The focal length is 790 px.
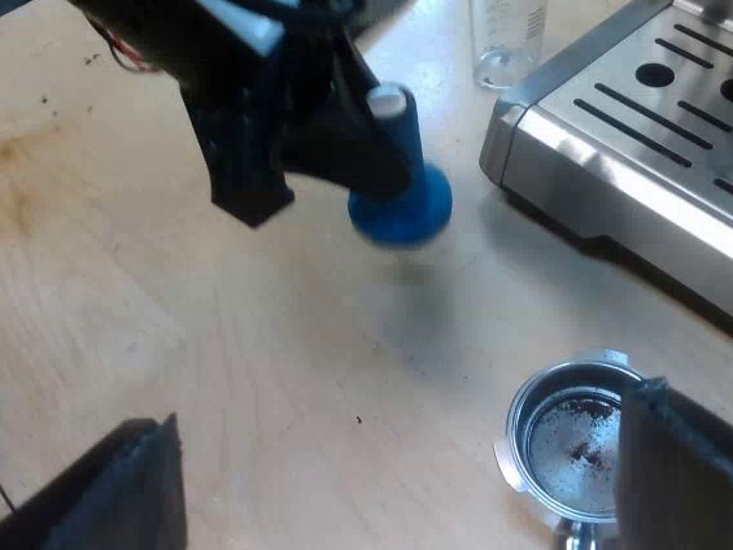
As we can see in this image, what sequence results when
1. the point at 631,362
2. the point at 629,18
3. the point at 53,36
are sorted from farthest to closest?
the point at 53,36 → the point at 629,18 → the point at 631,362

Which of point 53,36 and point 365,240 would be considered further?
point 53,36

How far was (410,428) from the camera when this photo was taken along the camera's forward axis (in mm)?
354

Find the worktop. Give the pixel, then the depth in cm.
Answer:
(152,317), 41.0 cm

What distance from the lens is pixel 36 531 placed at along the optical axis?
7.6 cm

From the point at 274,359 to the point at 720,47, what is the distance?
0.895 ft

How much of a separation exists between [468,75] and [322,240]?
0.154 metres

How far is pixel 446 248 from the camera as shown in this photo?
0.415 meters

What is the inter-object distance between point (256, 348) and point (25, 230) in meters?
0.167

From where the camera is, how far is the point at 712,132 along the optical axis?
364 millimetres

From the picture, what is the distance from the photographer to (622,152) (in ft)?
1.195

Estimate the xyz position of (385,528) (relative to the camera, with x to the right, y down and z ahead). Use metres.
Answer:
(0.008, 0.105, 0.328)

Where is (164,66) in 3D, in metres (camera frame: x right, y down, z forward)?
(-0.070, -0.072, 0.277)

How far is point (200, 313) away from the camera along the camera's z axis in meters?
0.408

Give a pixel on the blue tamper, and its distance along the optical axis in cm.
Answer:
(401,206), 36.0 cm

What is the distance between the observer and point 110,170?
481 mm

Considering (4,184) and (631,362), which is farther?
(4,184)

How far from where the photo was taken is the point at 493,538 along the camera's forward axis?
321 millimetres

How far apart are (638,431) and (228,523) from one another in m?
0.267
